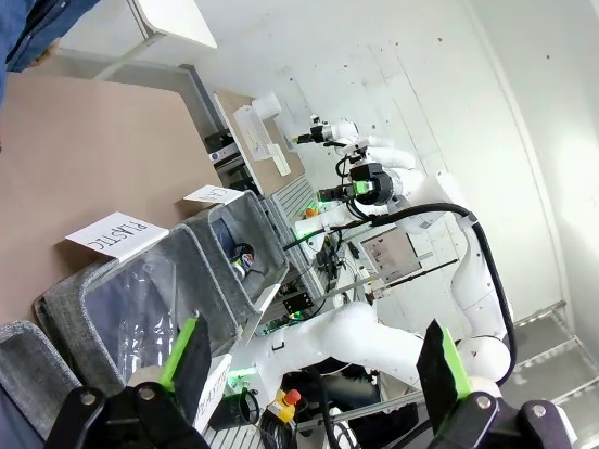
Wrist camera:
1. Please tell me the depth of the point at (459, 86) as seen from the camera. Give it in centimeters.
303.4
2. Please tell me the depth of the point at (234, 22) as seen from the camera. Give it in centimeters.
325.4
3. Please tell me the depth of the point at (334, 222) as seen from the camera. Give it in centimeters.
195.5
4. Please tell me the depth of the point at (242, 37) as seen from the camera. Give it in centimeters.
332.9
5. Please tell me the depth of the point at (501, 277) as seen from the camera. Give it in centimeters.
339.0
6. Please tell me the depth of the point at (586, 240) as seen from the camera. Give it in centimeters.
251.3
